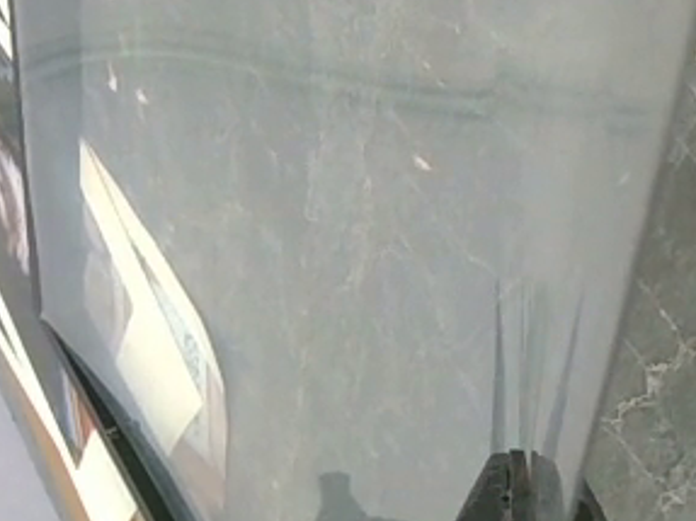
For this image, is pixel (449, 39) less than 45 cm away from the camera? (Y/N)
Y.
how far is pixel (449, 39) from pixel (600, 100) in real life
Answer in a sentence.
From pixel (600, 100) to pixel (449, 39) it is 4.0 cm.
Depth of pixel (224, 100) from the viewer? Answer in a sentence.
Seen from the camera, pixel (224, 100) lies at a depth of 29.0 cm.
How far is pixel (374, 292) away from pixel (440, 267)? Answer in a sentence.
Pixel (440, 267) lies at a distance from pixel (374, 292) of about 3.2 cm.
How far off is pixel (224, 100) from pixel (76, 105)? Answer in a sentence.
Pixel (224, 100) lies at a distance from pixel (76, 105) of about 13.6 cm.
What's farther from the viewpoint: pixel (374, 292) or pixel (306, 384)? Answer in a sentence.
Between pixel (374, 292) and pixel (306, 384), the object deeper in the scene is pixel (306, 384).
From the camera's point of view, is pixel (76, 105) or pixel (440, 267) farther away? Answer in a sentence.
For pixel (440, 267) versus pixel (76, 105), the deeper object is pixel (76, 105).
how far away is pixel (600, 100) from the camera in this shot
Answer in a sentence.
The camera is separated from pixel (600, 100) by 16.1 cm.
